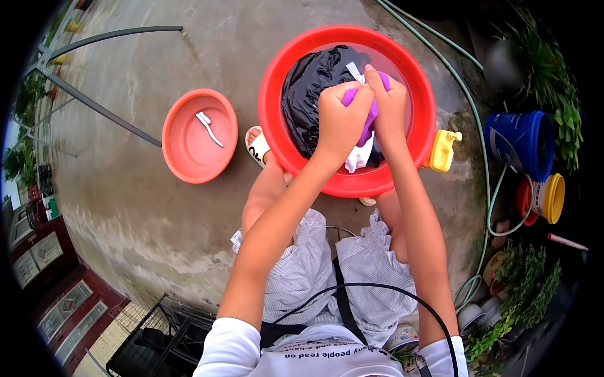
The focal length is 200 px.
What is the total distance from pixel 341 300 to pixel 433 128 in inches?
23.69

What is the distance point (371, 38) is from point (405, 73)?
173 mm

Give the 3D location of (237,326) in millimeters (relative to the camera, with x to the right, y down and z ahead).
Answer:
(-84, 181, 197)

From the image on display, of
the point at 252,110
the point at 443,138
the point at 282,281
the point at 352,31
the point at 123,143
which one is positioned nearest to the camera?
the point at 282,281

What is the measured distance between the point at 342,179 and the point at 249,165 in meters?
0.392

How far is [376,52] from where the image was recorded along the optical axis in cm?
58.4

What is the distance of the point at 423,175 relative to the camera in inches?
29.36

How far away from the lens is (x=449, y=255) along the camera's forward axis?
2.591 feet

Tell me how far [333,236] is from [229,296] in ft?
2.100

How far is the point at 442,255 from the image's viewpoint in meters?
0.230

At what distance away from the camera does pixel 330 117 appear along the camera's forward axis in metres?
0.203

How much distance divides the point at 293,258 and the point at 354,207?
0.495 meters

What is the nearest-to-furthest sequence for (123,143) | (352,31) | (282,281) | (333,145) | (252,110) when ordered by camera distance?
(333,145)
(282,281)
(352,31)
(252,110)
(123,143)

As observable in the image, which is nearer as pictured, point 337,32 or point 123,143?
point 337,32

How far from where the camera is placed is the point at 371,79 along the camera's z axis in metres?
0.197

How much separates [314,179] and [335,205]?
0.572m

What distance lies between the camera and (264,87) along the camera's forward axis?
0.553 m

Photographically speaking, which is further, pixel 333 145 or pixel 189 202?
pixel 189 202

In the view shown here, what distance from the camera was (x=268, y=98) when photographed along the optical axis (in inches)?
22.31

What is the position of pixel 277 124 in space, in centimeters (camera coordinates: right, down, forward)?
(-8.2, -21.5, 62.7)

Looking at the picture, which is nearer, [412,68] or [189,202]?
[412,68]

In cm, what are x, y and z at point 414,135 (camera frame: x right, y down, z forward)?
(40.2, -18.6, 59.1)

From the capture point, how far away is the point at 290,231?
0.273 m
